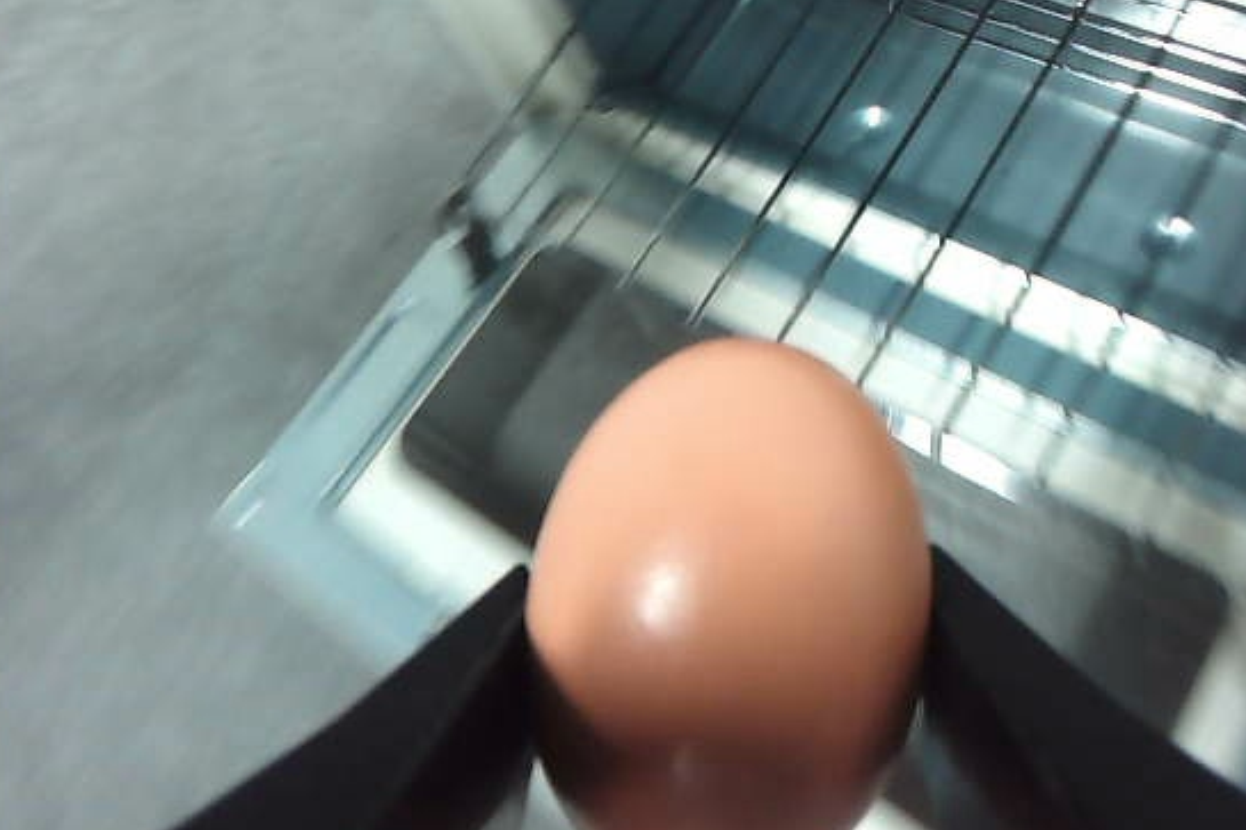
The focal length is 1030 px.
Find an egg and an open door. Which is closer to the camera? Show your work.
Egg: at (732, 593), depth ≈ 9.1 cm
Open door: at (408, 479), depth ≈ 35.4 cm
Depths: 9.1 < 35.4
Answer: egg
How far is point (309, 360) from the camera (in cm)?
38.5
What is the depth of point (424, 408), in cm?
36.5
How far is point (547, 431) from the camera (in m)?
0.350
